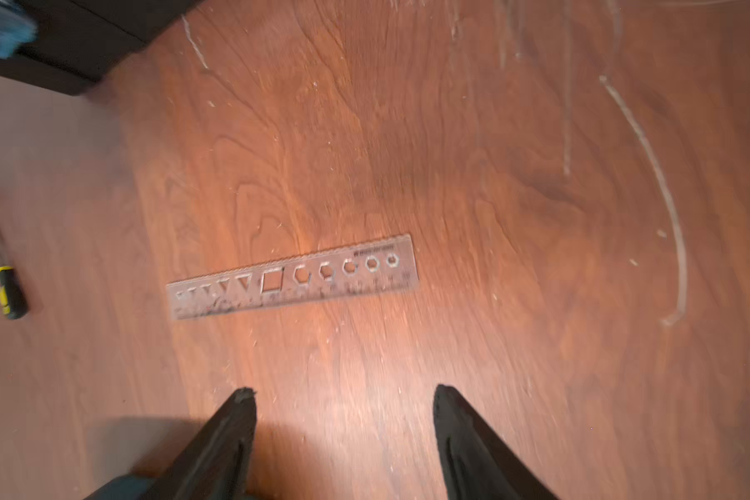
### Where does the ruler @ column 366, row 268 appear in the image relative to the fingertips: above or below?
In the image, the ruler @ column 366, row 268 is above the fingertips.

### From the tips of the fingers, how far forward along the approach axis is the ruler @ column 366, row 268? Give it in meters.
In the gripper's forward direction, the gap from the tips to the ruler @ column 366, row 268 measures 0.096 meters.

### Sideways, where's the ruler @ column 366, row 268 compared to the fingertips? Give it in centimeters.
The lateral shift required before the jaws line up with the ruler @ column 366, row 268 is 1.0 centimeters right.

